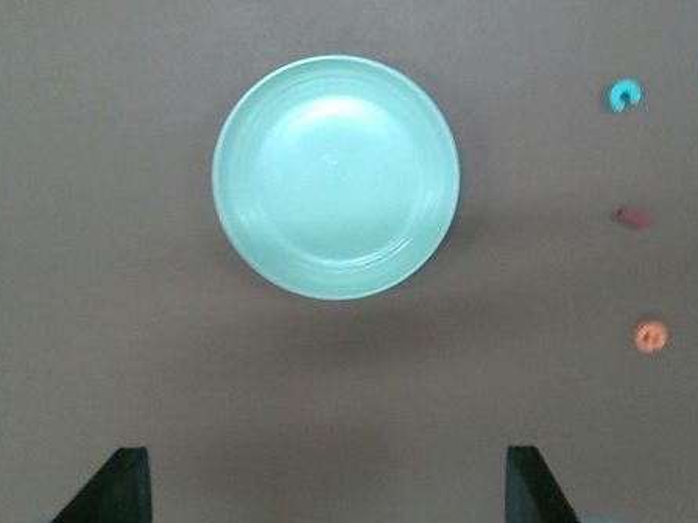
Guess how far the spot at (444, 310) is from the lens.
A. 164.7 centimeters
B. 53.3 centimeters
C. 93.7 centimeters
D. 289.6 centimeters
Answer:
B
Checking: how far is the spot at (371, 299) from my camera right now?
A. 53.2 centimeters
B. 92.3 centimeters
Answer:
A
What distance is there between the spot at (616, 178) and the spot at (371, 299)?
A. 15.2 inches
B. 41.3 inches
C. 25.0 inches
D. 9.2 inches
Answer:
D
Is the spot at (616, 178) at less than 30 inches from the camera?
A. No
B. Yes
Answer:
B
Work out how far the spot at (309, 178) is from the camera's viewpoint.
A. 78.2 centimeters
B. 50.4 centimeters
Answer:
B
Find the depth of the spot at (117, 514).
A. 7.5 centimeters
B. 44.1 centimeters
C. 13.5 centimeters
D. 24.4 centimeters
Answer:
C
